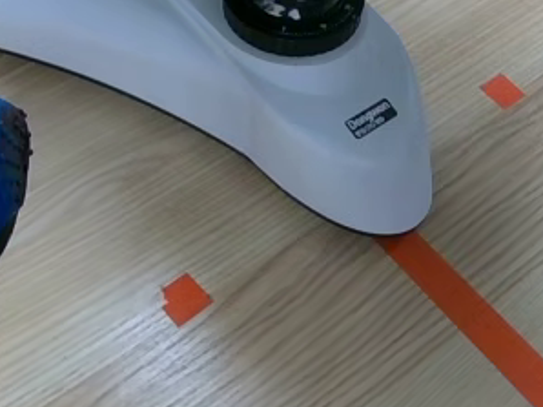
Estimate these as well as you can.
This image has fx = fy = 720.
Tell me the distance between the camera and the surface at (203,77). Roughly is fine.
about 13in
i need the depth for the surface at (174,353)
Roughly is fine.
about 13in
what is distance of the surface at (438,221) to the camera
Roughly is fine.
about 14in
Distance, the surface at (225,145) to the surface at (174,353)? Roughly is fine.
about 5in
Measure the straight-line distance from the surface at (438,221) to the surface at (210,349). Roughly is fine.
about 5in
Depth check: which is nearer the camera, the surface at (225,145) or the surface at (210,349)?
the surface at (210,349)
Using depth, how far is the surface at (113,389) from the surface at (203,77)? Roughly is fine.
about 6in
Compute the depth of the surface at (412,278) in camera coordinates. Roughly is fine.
about 14in
